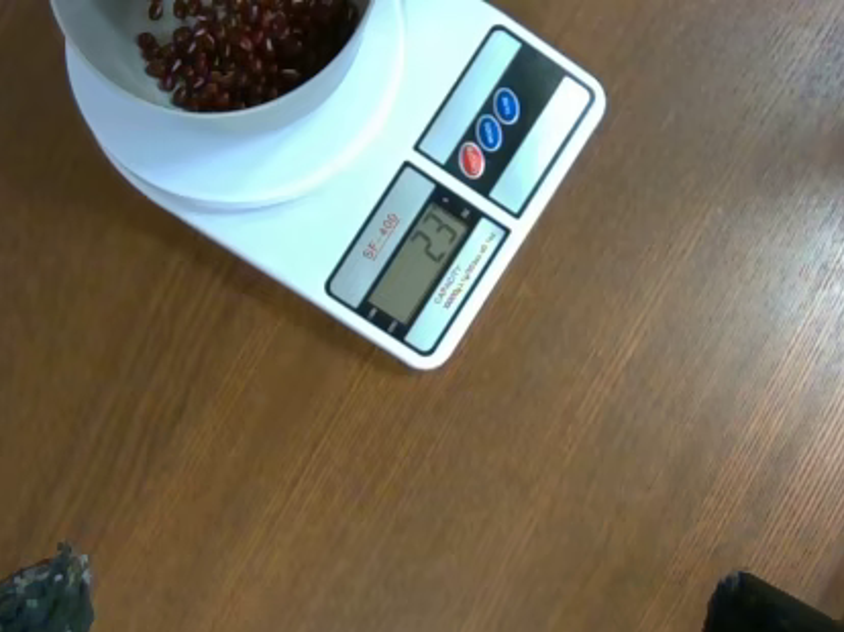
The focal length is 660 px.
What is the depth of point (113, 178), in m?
0.315
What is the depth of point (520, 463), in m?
0.303
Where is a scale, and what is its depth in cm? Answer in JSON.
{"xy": [378, 202], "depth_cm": 28.8}
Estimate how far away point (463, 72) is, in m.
0.290
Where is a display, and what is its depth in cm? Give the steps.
Position in the image: (437, 235)
Endpoints: (387, 312), (450, 215)
Apparent size = √((450 − 387)² + (312 − 215)²) = 116 px
Actual size ≈ 5.1 cm
Depth = focal length × actual size / apparent size = 660 × 5.1 / 116 = 29.0 cm
